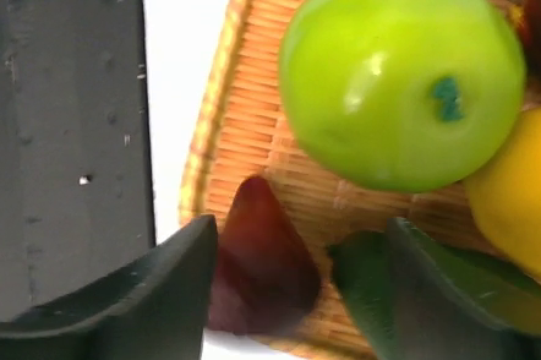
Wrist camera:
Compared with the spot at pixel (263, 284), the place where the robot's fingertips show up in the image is higher.
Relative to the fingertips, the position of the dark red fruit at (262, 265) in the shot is lower.
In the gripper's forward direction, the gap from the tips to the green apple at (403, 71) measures 1.0 inches.
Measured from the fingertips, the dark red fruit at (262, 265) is 0.8 inches away.
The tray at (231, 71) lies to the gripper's left.
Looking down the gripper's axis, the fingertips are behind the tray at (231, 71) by 2.9 inches.
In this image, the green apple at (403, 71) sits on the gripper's right.
